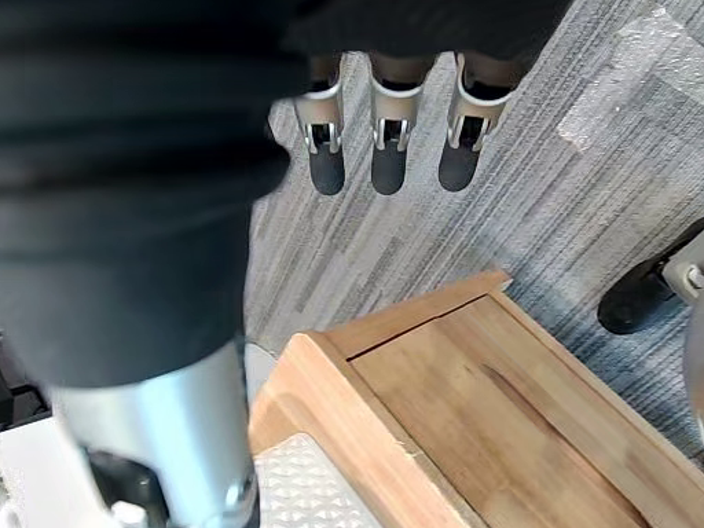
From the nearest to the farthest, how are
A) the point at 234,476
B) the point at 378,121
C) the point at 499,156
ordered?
the point at 234,476, the point at 378,121, the point at 499,156

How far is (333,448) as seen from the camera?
0.991ft

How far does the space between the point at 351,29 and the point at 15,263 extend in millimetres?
54

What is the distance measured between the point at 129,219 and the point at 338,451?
0.288 m

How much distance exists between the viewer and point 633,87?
51.8cm

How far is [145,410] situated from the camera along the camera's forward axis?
63mm

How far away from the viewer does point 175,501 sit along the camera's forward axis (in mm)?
72

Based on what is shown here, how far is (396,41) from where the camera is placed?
67mm

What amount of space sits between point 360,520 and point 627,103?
56.7 cm

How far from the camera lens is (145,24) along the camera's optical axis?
0.044m

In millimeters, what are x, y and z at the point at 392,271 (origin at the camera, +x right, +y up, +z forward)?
(73, -14, 746)

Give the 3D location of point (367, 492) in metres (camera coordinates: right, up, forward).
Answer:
(0.011, -0.163, 0.287)

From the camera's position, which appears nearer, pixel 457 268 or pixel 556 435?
pixel 556 435

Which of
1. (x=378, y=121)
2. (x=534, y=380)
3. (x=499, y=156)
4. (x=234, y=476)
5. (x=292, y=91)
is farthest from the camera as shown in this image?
(x=499, y=156)

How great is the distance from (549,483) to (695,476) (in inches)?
11.62

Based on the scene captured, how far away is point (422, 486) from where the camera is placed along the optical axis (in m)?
0.263

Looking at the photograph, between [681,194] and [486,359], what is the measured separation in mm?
334

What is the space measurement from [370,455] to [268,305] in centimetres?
69.5

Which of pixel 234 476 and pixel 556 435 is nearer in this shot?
pixel 234 476

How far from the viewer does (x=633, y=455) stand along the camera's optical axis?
422 mm

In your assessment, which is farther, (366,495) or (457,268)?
(457,268)

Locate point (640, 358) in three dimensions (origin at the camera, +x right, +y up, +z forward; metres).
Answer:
(0.388, -0.127, 0.540)

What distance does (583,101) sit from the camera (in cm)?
55.0
